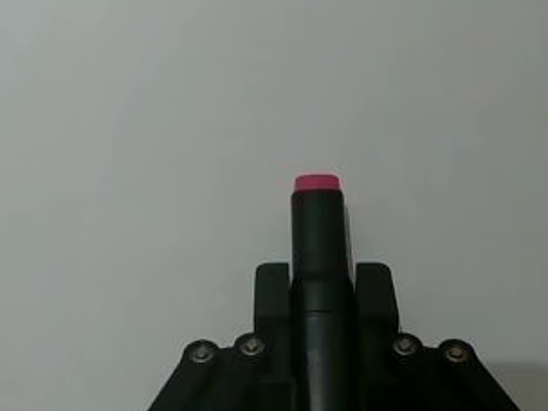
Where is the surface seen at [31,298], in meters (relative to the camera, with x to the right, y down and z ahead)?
(-0.062, 0.023, 0.183)

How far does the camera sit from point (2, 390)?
0.567ft

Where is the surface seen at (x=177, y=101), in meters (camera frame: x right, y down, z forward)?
(-0.029, -0.031, 0.210)

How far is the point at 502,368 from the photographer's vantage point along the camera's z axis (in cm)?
17.4

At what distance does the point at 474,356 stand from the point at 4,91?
0.155m

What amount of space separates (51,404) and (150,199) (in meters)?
0.057

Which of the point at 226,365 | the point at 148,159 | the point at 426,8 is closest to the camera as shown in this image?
the point at 226,365

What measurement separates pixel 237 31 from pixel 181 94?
2.9 cm

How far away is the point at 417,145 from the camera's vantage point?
7.93 inches

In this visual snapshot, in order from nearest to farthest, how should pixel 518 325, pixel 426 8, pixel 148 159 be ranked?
pixel 518 325
pixel 148 159
pixel 426 8

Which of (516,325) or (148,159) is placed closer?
(516,325)

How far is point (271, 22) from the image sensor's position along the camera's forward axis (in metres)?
0.223

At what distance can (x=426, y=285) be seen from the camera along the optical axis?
0.601ft

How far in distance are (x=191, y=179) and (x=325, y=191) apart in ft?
0.149

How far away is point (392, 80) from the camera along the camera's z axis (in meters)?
0.212

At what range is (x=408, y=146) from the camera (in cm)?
20.1

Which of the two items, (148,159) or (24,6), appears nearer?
(148,159)

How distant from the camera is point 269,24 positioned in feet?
0.731

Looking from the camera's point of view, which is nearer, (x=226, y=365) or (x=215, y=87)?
(x=226, y=365)

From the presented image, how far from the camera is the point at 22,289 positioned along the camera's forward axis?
0.604ft

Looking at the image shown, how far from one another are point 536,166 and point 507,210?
0.017 m

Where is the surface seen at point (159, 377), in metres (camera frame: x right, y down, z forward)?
(-0.027, 0.041, 0.173)

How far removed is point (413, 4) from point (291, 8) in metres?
0.040
